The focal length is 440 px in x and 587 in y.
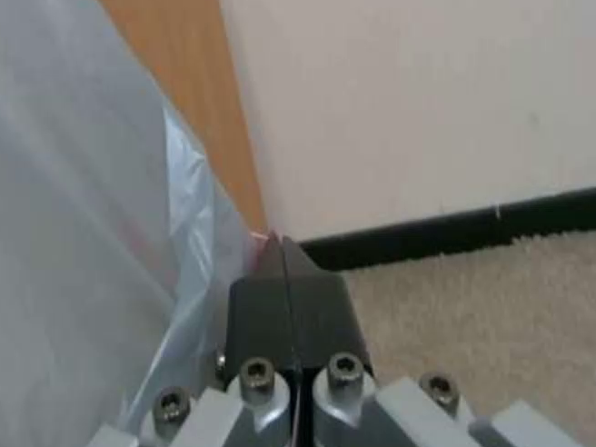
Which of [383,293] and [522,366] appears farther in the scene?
[383,293]

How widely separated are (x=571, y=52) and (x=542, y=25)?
0.162ft

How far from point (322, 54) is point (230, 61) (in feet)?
0.431

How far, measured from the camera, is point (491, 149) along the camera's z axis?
2.223 ft

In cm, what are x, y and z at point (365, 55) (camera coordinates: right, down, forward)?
(9.3, -17.5, 62.7)

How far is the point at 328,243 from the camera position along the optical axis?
2.480 ft

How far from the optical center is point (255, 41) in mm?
623

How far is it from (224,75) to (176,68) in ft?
0.518

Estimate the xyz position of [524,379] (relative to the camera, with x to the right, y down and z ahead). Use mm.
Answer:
(274, 142, 568)

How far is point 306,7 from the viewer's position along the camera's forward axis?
603mm

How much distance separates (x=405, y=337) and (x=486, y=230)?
0.663 ft

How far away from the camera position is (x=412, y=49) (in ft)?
2.041

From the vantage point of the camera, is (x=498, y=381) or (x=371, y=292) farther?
(x=371, y=292)

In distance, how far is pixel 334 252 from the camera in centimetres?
76.2

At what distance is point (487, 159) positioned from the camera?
68.3cm

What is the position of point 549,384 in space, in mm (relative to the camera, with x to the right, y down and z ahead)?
(296, 144, 557)

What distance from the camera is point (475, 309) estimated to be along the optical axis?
2.164 feet

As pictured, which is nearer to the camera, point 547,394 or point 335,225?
point 547,394

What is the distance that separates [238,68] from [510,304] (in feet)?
1.506

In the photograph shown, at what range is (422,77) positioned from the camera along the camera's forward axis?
638 mm

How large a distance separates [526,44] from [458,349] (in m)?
0.315
